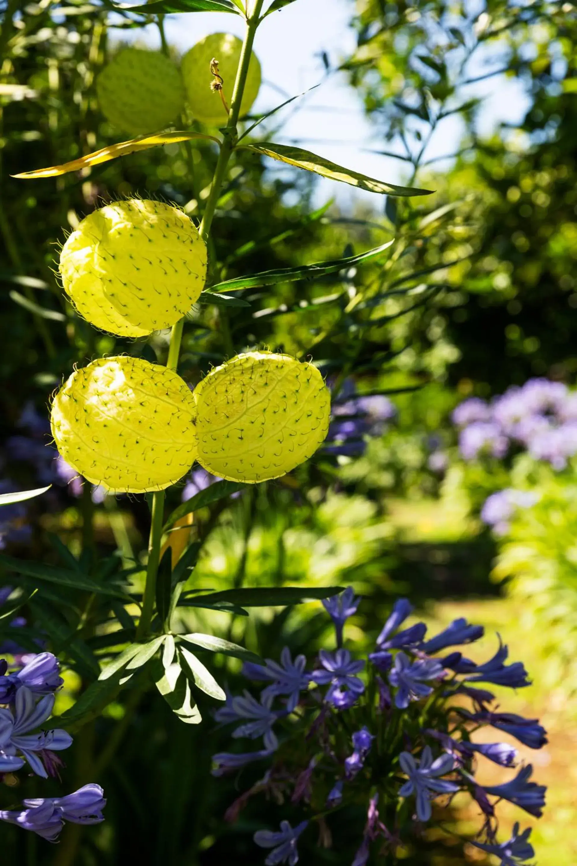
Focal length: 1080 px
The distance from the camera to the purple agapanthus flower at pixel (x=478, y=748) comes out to 539 mm.
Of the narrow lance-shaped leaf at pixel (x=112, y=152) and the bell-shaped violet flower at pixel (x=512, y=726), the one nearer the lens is the narrow lance-shaped leaf.
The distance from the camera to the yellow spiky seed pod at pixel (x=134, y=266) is 390 mm.
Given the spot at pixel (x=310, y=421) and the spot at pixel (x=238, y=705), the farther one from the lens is the spot at pixel (x=238, y=705).
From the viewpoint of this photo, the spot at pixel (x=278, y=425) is 413 mm away.
